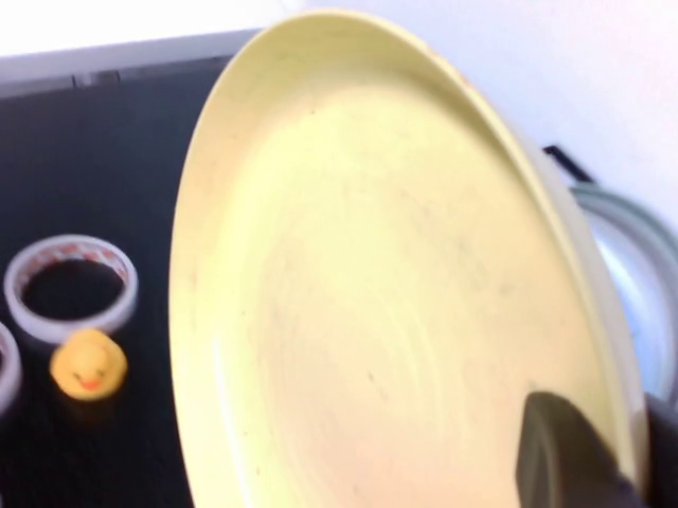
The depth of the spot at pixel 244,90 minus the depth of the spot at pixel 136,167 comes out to -35.2 cm.
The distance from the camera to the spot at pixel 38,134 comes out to 58.1 cm.
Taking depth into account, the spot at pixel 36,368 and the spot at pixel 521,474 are 41.6 cm apart.
